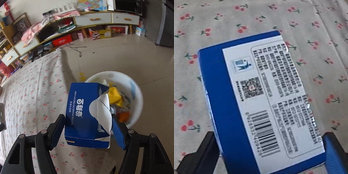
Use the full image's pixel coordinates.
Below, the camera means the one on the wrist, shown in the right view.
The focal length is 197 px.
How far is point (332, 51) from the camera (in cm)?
26.0
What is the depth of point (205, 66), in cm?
11.0
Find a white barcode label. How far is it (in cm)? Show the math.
Location: (259, 103)
Edges: (251, 41), (293, 164)
Span in pixels = sqrt((293 - 251)**2 + (164 - 41)**2) = 130 px
True span ~ 7.6 cm
Distance = focal length * true span / span in pixels = 197 * 7.6 / 130 = 11.5 cm
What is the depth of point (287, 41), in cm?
25.3
